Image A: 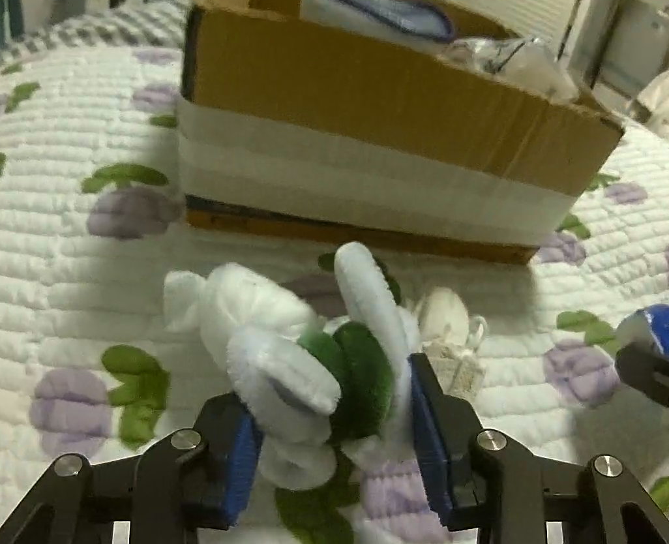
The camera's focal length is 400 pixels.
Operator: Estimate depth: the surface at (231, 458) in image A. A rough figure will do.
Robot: 7 centimeters
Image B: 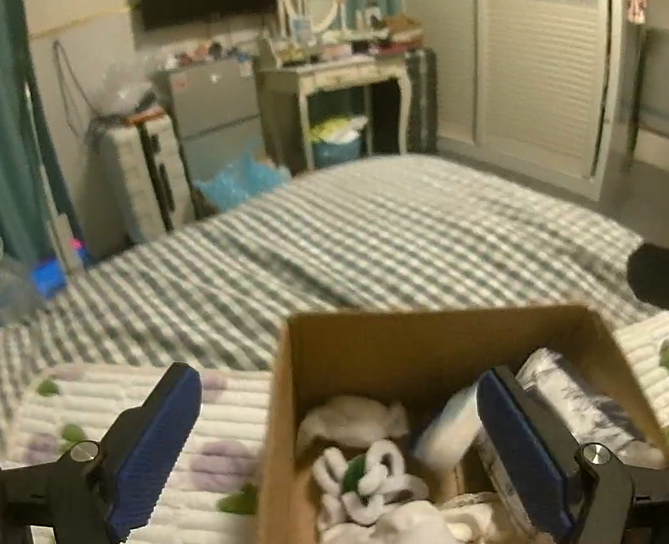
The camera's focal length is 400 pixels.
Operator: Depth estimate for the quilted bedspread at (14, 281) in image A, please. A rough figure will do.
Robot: 15 centimeters
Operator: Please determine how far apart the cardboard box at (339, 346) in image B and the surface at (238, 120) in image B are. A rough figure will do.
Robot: 164 centimeters
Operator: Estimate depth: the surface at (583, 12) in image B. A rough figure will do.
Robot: 141 centimeters
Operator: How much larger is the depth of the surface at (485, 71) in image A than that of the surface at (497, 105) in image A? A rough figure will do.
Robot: 5 centimeters
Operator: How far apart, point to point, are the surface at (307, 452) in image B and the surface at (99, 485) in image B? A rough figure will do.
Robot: 22 centimeters
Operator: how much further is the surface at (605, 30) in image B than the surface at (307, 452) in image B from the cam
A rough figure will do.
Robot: 111 centimeters
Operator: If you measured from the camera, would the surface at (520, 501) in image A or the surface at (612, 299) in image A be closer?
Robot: the surface at (520, 501) in image A
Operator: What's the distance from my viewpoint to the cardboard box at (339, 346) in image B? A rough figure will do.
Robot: 25 centimeters
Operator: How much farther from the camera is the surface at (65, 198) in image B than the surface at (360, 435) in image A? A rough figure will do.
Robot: 147 centimeters
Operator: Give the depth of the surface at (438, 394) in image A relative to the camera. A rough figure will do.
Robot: 9 centimeters
